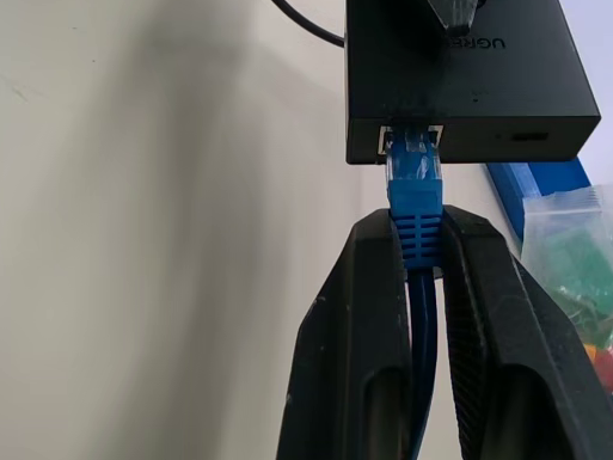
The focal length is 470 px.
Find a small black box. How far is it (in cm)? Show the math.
Pixel: (506, 93)
Endpoints: (347, 74), (583, 71)
Size in pixels = sqrt((583 - 347)^2 + (74 - 71)^2) = 236 px
Real size: about 5.9 cm
Depth = focal length * real size / size in pixels = 470 * 5.9 / 236 = 11.8 cm
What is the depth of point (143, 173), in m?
0.15
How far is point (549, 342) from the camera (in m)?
0.06
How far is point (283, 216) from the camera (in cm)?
19.7
